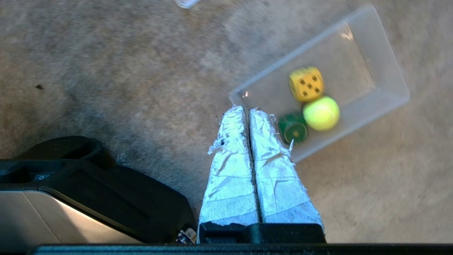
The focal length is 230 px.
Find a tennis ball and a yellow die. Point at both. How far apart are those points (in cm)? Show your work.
Tennis ball: at (321, 110), depth ≈ 41.6 cm
Yellow die: at (305, 78), depth ≈ 40.2 cm
Offset across the image ≈ 6.5 cm
Depth offset = 41.6 - 40.2 = 1.4 cm
Straight-line distance = √(offset across the image² + depth offset²) = √(6.5² + 1.4²) = 6.6 cm
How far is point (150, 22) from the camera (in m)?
0.426
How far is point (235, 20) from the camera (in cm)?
42.2
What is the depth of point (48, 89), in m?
0.470
